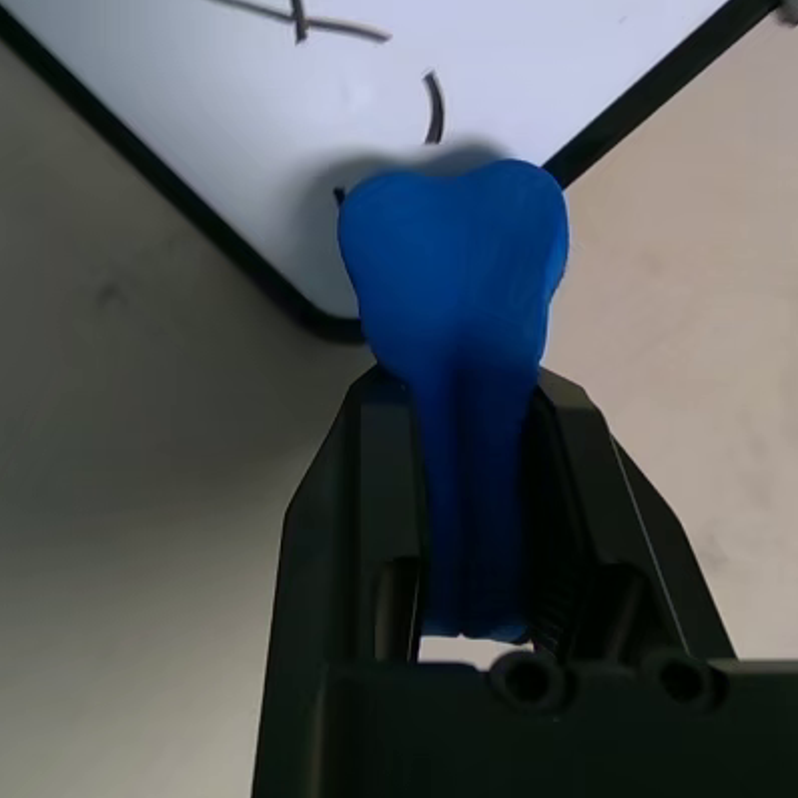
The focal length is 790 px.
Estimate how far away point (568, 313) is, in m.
0.17
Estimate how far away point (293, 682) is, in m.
0.07
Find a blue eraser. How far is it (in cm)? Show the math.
Position in the image: (458, 305)
Edge pixels: (454, 173), (454, 636)
Size in the image = 636 - 173 = 463 px
Actual size: about 7.0 cm
Distance = focal length * actual size / size in the image = 790 * 7.0 / 463 = 11.9 cm
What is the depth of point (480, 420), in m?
0.12
